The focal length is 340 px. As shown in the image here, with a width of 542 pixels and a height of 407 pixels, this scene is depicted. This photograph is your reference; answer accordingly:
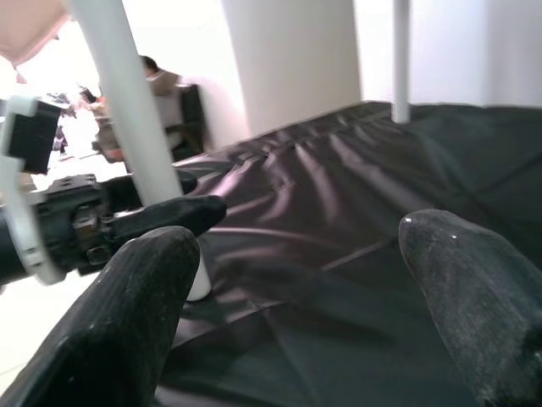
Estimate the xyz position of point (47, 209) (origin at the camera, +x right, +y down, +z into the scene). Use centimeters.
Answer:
(-13.5, 0.7, 20.6)

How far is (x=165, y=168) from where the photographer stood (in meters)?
0.238

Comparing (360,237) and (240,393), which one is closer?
(240,393)

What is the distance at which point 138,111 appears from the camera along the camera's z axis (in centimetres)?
21.7

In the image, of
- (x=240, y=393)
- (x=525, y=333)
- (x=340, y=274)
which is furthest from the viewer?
(x=340, y=274)

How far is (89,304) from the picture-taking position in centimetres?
6.1

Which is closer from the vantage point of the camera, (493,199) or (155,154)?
(155,154)

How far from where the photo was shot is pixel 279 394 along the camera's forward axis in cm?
17.7

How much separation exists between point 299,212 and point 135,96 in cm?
20.6

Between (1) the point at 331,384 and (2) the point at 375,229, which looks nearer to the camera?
(1) the point at 331,384

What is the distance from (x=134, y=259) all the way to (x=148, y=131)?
170 millimetres

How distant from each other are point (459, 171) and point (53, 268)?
421mm

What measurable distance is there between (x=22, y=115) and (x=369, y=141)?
52.3 cm

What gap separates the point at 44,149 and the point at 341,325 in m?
0.213

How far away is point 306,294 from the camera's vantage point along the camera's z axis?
0.804 ft

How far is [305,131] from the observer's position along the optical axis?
72.3cm

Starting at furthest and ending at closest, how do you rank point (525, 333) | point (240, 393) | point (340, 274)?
point (340, 274) > point (240, 393) > point (525, 333)

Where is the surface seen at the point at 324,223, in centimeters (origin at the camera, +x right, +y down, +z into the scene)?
(5.2, 2.5, 33.6)

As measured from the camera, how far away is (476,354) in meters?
0.068

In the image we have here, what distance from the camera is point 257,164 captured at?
0.557m

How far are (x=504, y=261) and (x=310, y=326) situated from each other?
16.8 centimetres

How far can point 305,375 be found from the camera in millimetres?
186

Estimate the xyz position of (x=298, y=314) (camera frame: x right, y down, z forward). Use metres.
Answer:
(0.018, 0.078, 0.229)
